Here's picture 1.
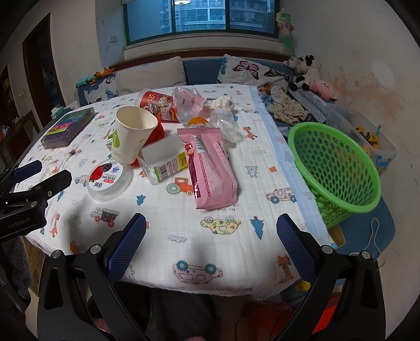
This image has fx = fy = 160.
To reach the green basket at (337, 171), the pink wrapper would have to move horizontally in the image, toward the right.
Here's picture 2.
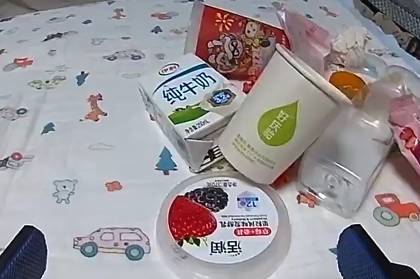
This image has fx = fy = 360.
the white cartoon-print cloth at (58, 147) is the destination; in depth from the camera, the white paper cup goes farther
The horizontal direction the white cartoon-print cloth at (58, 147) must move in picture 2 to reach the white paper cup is right.
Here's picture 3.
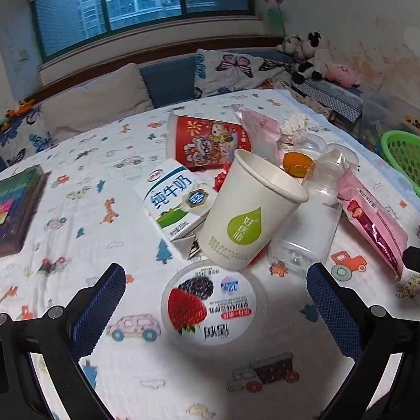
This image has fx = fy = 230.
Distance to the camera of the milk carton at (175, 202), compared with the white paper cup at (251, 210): farther.
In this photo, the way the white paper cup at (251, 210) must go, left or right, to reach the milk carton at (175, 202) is left.
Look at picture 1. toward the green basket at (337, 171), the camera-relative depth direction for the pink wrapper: farther
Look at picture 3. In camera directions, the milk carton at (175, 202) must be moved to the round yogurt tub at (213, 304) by 38 mm right, 83 mm down and 50 mm back.
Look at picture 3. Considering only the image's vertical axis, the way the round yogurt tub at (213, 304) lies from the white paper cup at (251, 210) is down.
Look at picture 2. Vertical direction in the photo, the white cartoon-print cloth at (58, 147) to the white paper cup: up.
